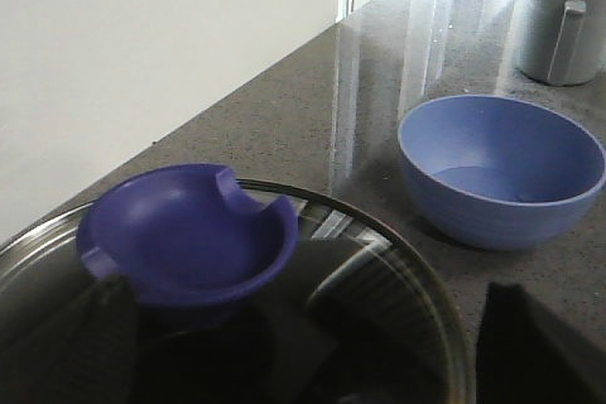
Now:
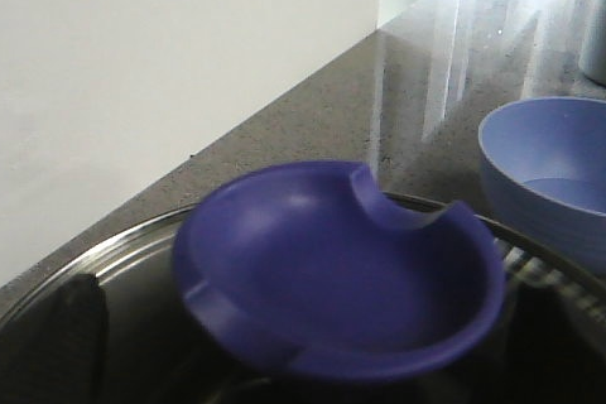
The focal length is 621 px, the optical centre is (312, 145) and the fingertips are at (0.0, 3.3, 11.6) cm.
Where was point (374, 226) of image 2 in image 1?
[228, 211]
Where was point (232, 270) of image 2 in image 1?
[120, 241]
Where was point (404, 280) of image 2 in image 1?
[241, 248]
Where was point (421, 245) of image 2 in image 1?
[256, 224]
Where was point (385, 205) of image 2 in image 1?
[238, 196]
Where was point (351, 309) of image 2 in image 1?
[202, 267]
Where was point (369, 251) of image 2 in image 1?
[223, 228]
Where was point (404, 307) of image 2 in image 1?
[236, 265]
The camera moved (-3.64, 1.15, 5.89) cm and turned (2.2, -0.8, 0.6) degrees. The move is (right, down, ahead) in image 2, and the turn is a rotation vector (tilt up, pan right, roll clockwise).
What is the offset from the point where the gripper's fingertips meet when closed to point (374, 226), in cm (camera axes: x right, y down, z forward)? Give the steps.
In image 1: (228, 211)
Lens distortion: small
Without the rotation = (228, 211) rotated by (-2.2, 0.8, -0.6) degrees = (237, 236)
Disparity in x = 237 - 374 = -137 px
Pixels from centre = 237 - 312 = -75 px
Depth = (focal length * move right - pixels from centre * move ahead) / disparity = (621 * (-3.64) - (-75) * 5.89) / (-137) = (-2260.44 - (-441.75)) / (-137) = -1818.69 / (-137) = 13.3 cm
Right of the camera = (x - centre x) * depth / focal length = (374 - 312) * 13.3 / 621 = 1.3 cm
Down from the camera = (y - centre y) * depth / focal length = (226 - 145) * 13.3 / 621 = 1.7 cm
Offset = (right, down, depth) - fingertips = (1.3, 1.7, 13.3) - (0.0, 3.3, 11.6) = (1.3, -1.6, 1.7) cm
Is that point where the fingertips would close? no
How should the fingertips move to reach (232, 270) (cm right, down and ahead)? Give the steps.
In image 1: (120, 241)
Lens distortion: small
Without the rotation = (120, 241) rotated by (-2.2, 0.8, -0.6) degrees = (129, 267)
Disparity in x = 129 - 232 = -103 px
Pixels from centre = 129 - 312 = -183 px
Depth = (focal length * move right - pixels from centre * move ahead) / disparity = (621 * (-3.64) - (-183) * 5.89) / (-103) = (-2260.44 - (-1077.87)) / (-103) = -1182.57 / (-103) = 11.5 cm
Right of the camera = (x - centre x) * depth / focal length = (232 - 312) * 11.5 / 621 = -1.5 cm
Down from the camera = (y - centre y) * depth / focal length = (270 - 145) * 11.5 / 621 = 2.3 cm
Offset = (right, down, depth) - fingertips = (-1.5, 2.3, 11.5) - (0.0, 3.3, 11.6) = (-1.5, -1.0, -0.1) cm
Is that point where the fingertips would close? yes
